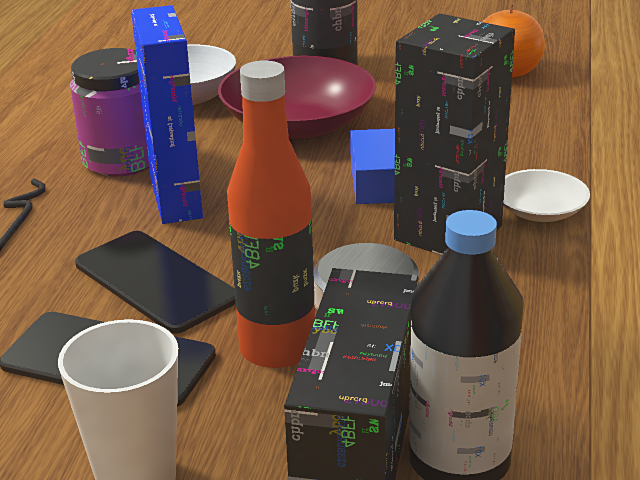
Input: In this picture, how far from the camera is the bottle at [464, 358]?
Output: 69.8cm
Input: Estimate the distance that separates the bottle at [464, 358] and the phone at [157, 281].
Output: 34.8cm
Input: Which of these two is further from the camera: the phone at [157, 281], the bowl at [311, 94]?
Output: the bowl
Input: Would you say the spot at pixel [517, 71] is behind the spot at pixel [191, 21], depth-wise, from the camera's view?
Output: no
